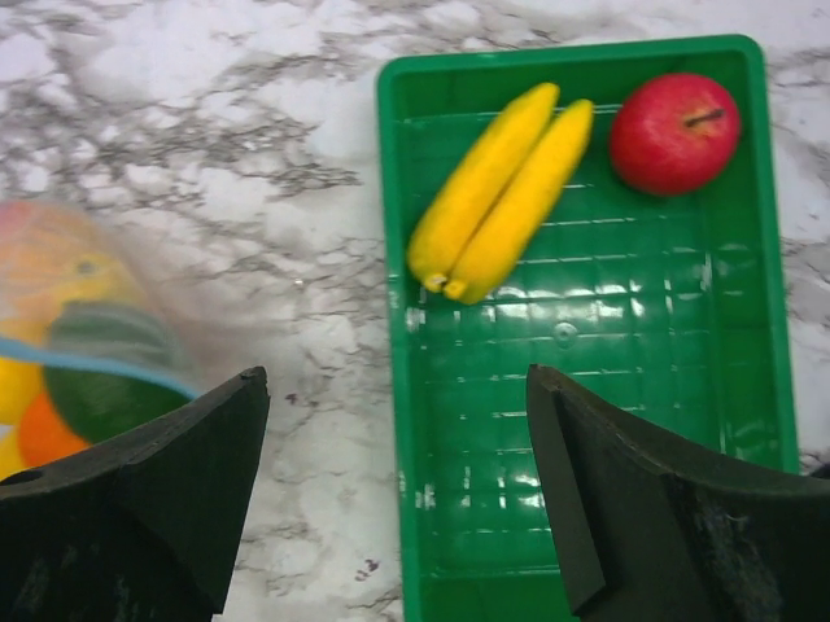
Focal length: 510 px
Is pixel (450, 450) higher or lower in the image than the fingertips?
lower

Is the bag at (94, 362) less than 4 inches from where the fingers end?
nope

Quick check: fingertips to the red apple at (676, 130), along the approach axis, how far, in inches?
8.1 inches

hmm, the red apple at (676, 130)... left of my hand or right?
right

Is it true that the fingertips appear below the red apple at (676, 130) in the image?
yep

